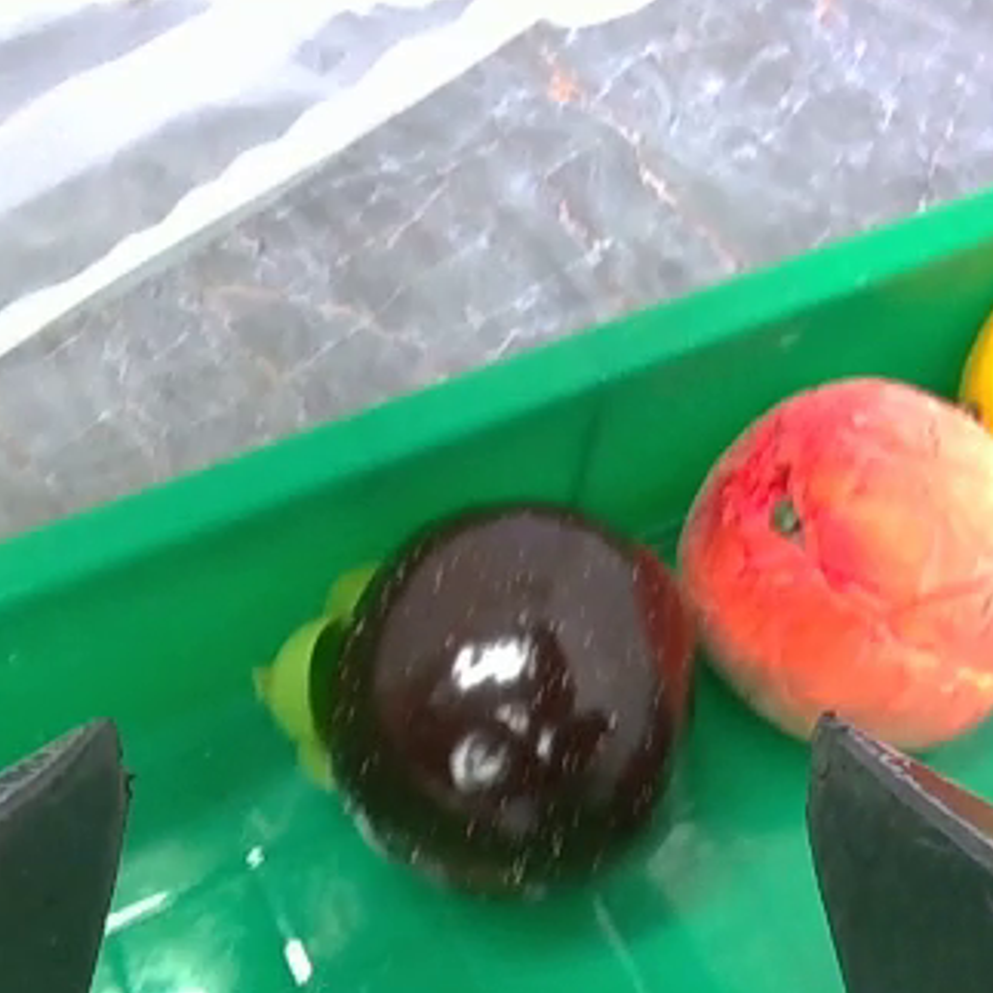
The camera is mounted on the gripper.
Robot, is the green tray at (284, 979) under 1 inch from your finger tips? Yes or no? No
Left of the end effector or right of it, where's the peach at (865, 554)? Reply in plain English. Hmm, right.
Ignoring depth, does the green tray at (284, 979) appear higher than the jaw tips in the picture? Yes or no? No.
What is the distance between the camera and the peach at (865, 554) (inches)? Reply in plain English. Close to 7.6 inches.
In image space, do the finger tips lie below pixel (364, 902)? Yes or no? No.
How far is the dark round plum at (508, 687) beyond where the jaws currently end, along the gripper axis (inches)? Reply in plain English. It's 0.8 inches.
